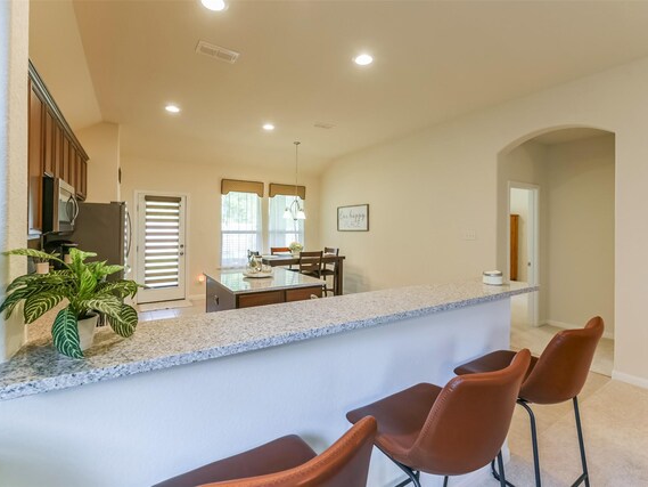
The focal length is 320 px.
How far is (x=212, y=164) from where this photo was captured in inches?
247

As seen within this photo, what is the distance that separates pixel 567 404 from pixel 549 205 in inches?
117

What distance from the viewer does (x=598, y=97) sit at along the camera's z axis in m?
3.01

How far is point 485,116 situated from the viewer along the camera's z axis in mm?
3881

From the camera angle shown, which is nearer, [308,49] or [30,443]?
[30,443]

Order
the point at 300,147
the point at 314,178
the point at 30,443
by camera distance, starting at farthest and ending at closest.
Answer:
the point at 314,178 → the point at 300,147 → the point at 30,443

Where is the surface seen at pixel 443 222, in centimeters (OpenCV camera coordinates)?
(161, -28, 439)

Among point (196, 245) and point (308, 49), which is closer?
point (308, 49)

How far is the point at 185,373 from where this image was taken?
3.14ft

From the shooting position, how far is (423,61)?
2.83 meters

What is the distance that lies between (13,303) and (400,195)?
16.0 ft

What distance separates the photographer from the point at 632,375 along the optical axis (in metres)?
2.87

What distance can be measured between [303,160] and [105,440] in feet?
20.1

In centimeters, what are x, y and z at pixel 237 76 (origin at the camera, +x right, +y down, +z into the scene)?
(-85, -162, 315)

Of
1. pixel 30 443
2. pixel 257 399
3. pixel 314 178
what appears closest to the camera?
pixel 30 443

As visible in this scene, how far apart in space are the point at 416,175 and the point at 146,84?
359 centimetres

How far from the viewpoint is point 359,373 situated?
1.33m

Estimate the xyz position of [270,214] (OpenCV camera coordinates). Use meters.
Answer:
(-1.13, -0.60, 6.82)

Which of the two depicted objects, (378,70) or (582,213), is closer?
(378,70)

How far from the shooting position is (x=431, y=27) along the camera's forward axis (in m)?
2.37

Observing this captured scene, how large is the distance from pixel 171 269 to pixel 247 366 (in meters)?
5.57

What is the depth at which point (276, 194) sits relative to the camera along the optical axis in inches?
269

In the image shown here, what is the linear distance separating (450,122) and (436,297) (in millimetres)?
3443
